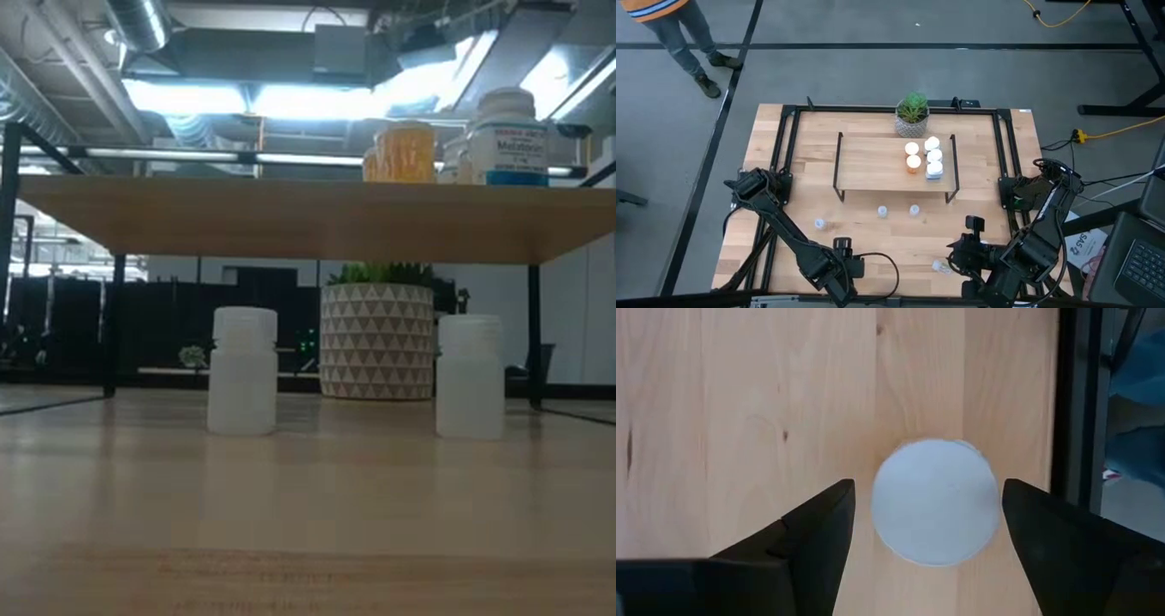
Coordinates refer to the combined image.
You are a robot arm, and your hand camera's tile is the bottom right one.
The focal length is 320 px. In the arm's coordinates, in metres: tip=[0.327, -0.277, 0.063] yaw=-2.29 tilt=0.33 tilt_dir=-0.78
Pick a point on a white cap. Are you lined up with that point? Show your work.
White cap: pixel (935, 519)
Going straight down, the gripper lands at: (928, 496)
Error right in the picture ~ 0.003 m
Error up in the picture ~ -0.008 m
Picture right, in the arm's axes = (cos(yaw), sin(yaw)) = (cos(-2.29), sin(-2.29)) = (-0.659, -0.752)
Picture up, in the arm's axes = (-sin(yaw), cos(yaw)) = (0.752, -0.659)
Move = error right * picture right + error up * picture up = 0.003 * (-0.659, -0.752) + (-0.008) * (0.752, -0.659) = (-0.008, 0.003) m
Goal = tip + move = (0.327, -0.277) + (-0.008, 0.003) = (0.319, -0.274) m
Length of the move = sqrt((-0.008)**2 + 0.003**2) = 0.009 m
Lined up (within 0.02 m)? 0.009 < 0.02, so yes
